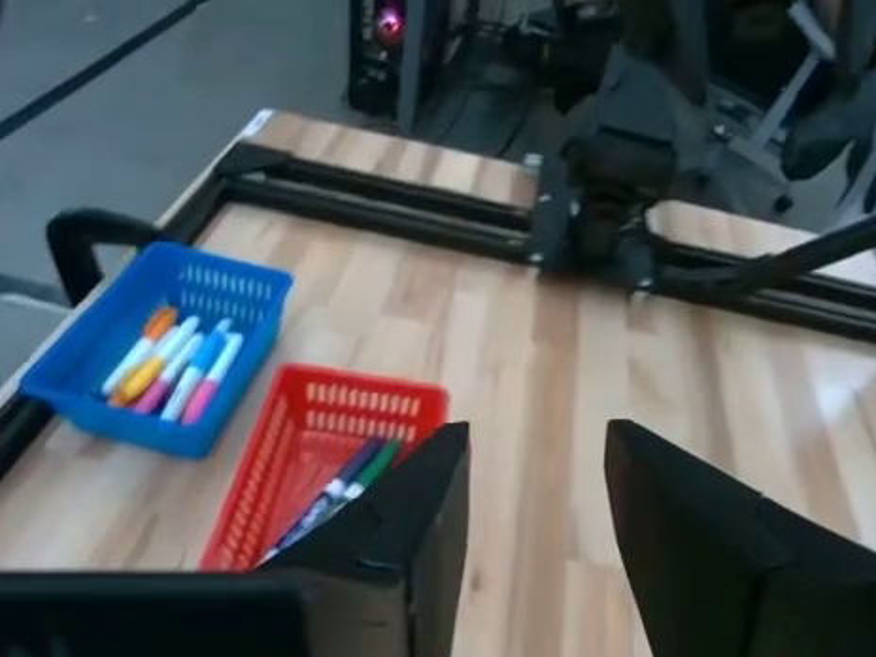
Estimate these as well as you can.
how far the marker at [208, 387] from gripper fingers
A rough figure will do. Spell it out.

Thirty-seven centimetres

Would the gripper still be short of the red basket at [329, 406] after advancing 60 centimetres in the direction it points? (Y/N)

N

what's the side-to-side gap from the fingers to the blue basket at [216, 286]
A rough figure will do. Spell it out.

Left twenty-two centimetres

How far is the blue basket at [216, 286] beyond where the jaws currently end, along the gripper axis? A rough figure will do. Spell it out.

Thirty-six centimetres

